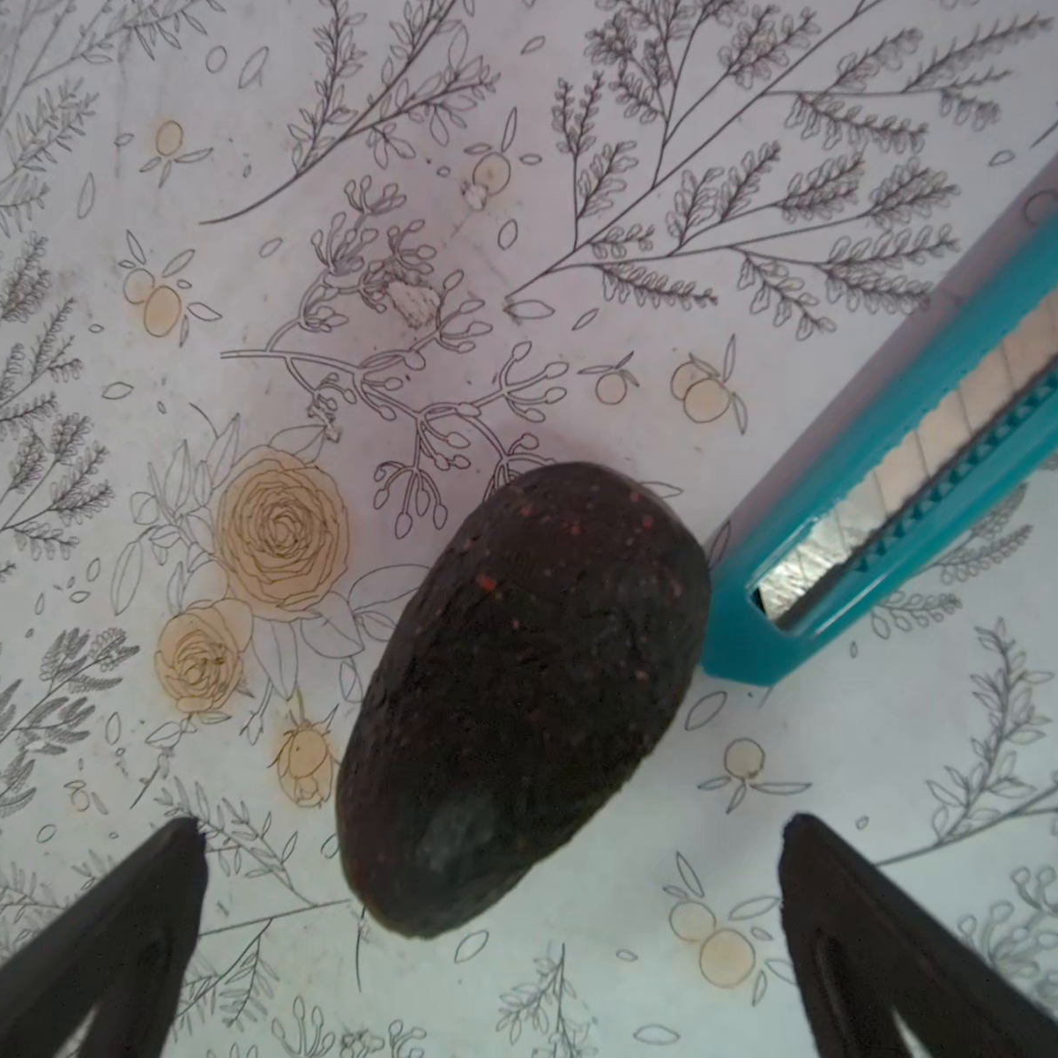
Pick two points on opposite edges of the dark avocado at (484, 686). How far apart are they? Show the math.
Actual size ≈ 4.6 cm
Edge pixels: (396, 627), (624, 781)
Size in pixels = sqrt((624 - 396)^2 + (781 - 627)^2) = 275 px
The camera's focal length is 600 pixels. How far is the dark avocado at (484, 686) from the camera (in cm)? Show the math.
Distance = focal length * actual size / size in pixels = 600 * 4.6 / 275 = 10.0 cm
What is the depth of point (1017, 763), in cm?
11.8
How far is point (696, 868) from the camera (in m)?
0.13
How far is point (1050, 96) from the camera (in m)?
0.11
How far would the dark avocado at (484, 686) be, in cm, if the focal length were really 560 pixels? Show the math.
Distance = focal length * actual size / size in pixels = 560 * 4.6 / 275 = 9.4 cm
